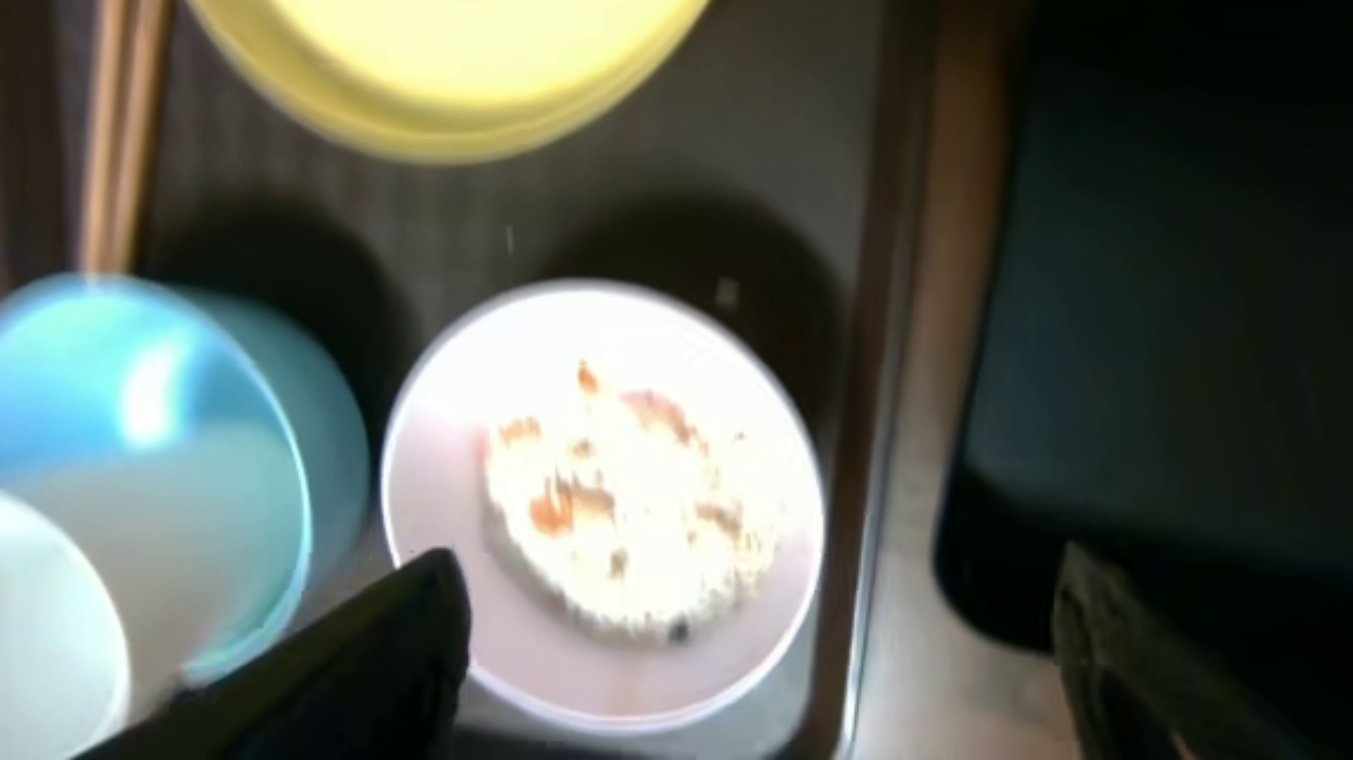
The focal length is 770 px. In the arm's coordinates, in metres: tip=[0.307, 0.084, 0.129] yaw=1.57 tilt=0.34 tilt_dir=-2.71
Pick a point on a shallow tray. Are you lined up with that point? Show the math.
Shallow tray: at (1248, 267)
Spot straight below the gripper: (805, 426)
Gap right in the image ~ 0.117 m
Gap up in the image ~ 0.040 m
Image right, in the arm's axes = (cos(yaw), sin(yaw)) = (cos(1.57), sin(1.57)) = (0.001, 1.000)
Image up, in the arm's axes = (-sin(yaw), cos(yaw)) = (-1.000, 0.001)
Move = gap right * image right + gap up * image up = 0.117 * (0.001, 1.000) + 0.040 * (-1.000, 0.001) = (-0.040, 0.117) m
Target = tip + move = (0.307, 0.084) + (-0.040, 0.117) = (0.267, 0.201) m
Length of the move = sqrt((-0.040)**2 + 0.117**2) = 0.124 m
Lined up (within 0.02 m)? 0.124 >= 0.02, so no
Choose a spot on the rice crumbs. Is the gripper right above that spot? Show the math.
Rice crumbs: at (617, 514)
Spot straight below the gripper: (805, 426)
Gap right in the image ~ -0.059 m
Gap up in the image ~ -0.037 m
Image right, in the arm's axes = (cos(yaw), sin(yaw)) = (cos(1.57), sin(1.57)) = (0.001, 1.000)
Image up, in the arm's axes = (-sin(yaw), cos(yaw)) = (-1.000, 0.001)
Move = gap right * image right + gap up * image up = -0.059 * (0.001, 1.000) + (-0.037) * (-1.000, 0.001) = (0.037, -0.059) m
Target = tip + move = (0.307, 0.084) + (0.037, -0.059) = (0.344, 0.025) m
Length of the move = sqrt(0.037**2 + (-0.059)**2) = 0.070 m
Lined up (within 0.02 m)? 0.070 >= 0.02, so no
